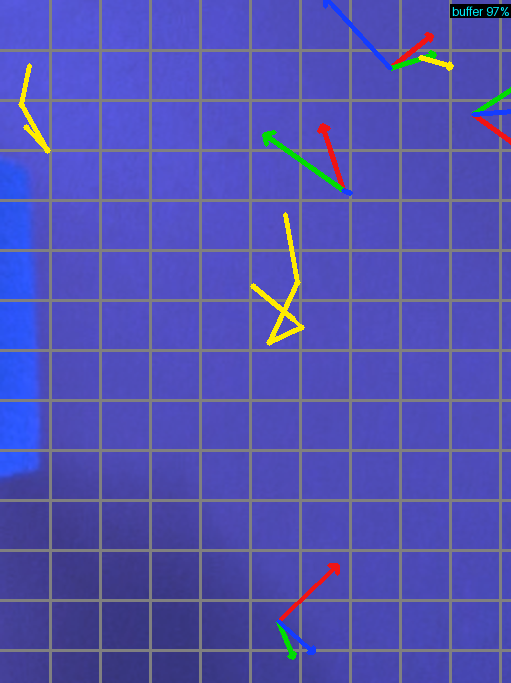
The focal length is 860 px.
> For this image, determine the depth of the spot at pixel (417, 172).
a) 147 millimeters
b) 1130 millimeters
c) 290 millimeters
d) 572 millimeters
c
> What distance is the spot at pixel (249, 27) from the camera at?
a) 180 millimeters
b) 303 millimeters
b
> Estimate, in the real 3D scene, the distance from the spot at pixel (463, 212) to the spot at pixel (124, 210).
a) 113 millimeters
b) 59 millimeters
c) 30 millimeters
a
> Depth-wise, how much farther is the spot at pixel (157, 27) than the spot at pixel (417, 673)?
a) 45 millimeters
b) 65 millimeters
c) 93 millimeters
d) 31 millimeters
a
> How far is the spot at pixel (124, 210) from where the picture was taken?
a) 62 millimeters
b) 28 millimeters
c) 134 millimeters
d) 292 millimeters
d
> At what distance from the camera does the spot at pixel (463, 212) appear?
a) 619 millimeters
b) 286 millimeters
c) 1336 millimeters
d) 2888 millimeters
b
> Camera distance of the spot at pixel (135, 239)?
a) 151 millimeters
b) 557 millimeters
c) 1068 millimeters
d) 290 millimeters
d
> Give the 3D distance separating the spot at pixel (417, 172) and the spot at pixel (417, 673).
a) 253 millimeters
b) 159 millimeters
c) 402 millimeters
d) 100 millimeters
b
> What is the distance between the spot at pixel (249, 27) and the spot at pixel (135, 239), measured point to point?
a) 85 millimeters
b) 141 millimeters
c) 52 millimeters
a
